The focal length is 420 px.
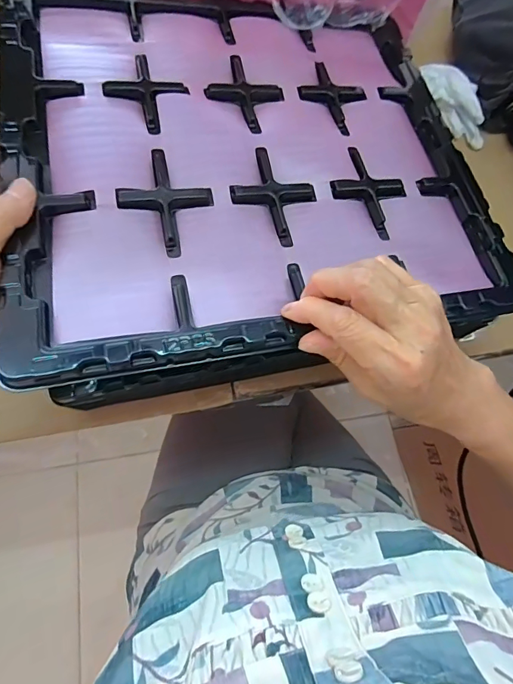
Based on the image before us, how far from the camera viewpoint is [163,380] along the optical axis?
0.339 metres

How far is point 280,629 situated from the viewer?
0.240m

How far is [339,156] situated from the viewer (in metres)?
0.337

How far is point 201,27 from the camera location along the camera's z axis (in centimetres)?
35.2

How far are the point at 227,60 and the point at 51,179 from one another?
0.627 feet

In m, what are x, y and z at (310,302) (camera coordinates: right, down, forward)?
(0.033, -0.026, 0.261)

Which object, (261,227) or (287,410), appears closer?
(261,227)

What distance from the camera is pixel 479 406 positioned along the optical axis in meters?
0.286

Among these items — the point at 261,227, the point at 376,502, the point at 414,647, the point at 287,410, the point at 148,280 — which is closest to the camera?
the point at 414,647

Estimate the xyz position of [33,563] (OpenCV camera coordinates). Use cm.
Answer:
(-48.8, 47.3, 98.0)

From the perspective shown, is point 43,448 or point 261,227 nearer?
point 261,227

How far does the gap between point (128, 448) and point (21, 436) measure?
70.9 cm

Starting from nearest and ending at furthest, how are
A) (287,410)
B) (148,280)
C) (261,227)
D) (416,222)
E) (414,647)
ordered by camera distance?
(414,647) < (148,280) < (261,227) < (416,222) < (287,410)

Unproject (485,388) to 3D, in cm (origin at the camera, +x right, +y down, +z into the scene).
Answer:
(15.1, 2.8, 29.0)

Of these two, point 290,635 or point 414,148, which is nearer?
point 290,635

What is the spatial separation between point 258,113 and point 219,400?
0.829 ft

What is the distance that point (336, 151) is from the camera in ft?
1.111

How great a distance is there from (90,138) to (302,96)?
0.184m

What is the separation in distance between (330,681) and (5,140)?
35.4cm

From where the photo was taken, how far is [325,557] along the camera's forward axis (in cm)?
28.7

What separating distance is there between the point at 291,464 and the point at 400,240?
0.339 metres

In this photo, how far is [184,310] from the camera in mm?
270

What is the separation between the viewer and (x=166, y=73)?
325mm
